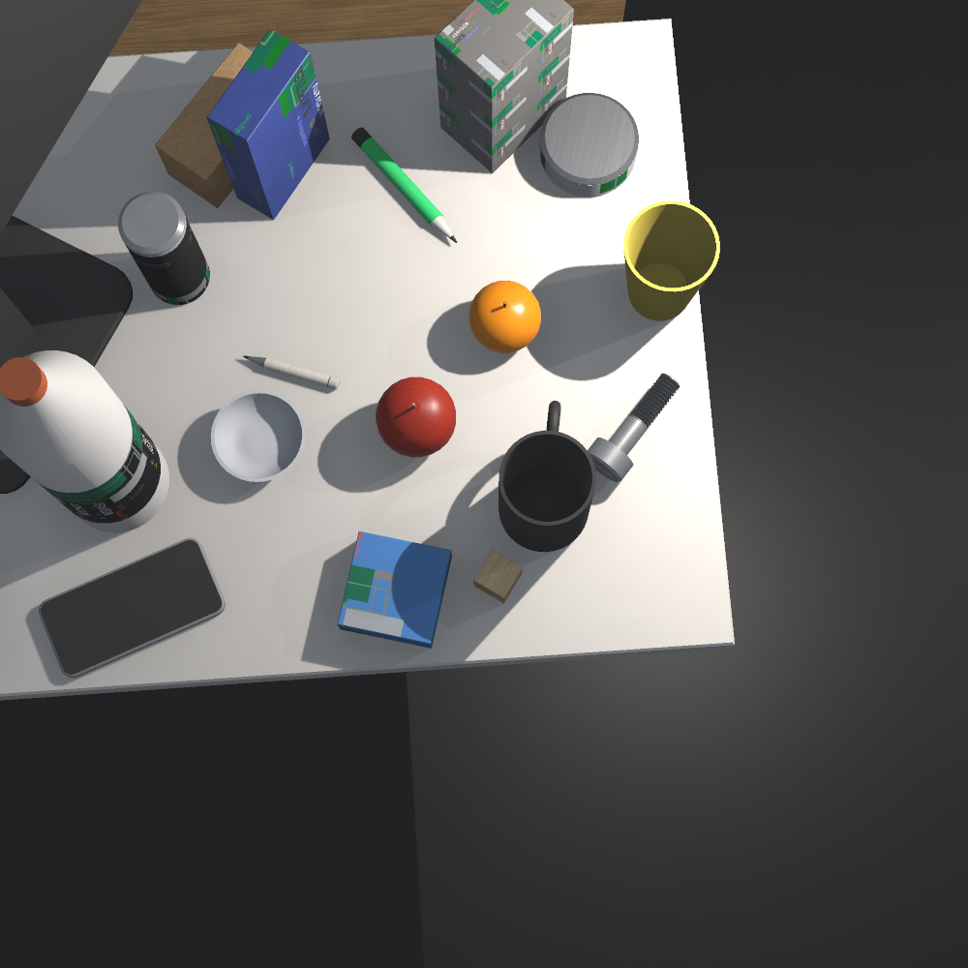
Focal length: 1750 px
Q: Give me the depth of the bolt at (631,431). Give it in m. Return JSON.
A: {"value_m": 1.45}
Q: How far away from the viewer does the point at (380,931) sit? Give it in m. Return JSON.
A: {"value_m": 2.23}
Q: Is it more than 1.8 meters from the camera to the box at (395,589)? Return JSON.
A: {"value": false}
